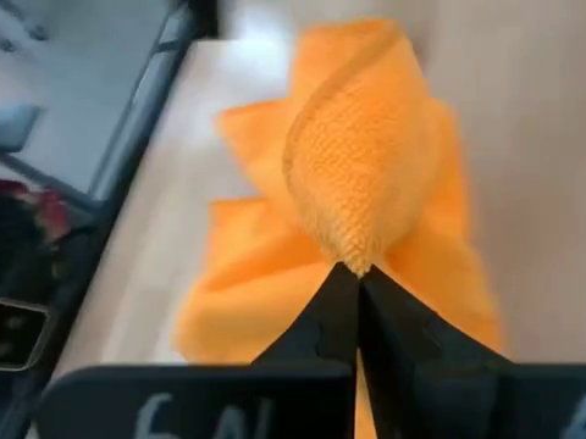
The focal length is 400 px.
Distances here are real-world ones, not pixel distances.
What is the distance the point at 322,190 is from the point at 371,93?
0.034 m

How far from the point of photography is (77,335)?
1.015ft

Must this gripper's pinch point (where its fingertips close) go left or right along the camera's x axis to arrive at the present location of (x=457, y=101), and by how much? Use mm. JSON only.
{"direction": "right", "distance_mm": 67}

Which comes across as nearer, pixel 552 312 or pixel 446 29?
pixel 552 312

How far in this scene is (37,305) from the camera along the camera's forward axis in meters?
0.303

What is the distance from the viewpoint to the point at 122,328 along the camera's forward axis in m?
0.283

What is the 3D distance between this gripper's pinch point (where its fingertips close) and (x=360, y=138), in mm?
41

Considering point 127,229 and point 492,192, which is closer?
point 492,192

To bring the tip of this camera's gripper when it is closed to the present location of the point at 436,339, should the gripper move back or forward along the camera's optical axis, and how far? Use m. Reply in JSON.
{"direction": "back", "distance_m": 0.043}

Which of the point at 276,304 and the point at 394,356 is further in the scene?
the point at 276,304

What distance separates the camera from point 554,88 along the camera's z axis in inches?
6.94

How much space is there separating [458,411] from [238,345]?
0.536 feet

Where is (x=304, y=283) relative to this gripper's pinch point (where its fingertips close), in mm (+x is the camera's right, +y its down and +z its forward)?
(-14, 10, 73)

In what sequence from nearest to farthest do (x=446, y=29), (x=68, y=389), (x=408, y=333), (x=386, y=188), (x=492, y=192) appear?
(x=68, y=389)
(x=408, y=333)
(x=386, y=188)
(x=492, y=192)
(x=446, y=29)

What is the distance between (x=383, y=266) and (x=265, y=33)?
10.91 inches

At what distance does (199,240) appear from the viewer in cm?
27.3

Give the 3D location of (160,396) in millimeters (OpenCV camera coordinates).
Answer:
(-11, 15, 35)

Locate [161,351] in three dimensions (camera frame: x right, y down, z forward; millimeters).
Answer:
(-81, 83, 253)

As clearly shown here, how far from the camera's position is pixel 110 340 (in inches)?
11.23

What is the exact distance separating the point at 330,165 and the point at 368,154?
0.036 feet

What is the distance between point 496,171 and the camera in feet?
0.582

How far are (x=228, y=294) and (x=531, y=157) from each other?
157 millimetres

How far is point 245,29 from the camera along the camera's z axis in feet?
1.125

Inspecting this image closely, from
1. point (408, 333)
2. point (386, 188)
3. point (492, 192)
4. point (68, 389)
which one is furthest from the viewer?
point (492, 192)

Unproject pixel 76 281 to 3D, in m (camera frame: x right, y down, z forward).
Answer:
(-0.172, 0.049, 0.329)

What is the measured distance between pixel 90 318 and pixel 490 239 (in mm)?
284

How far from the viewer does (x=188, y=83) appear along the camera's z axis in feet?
1.183
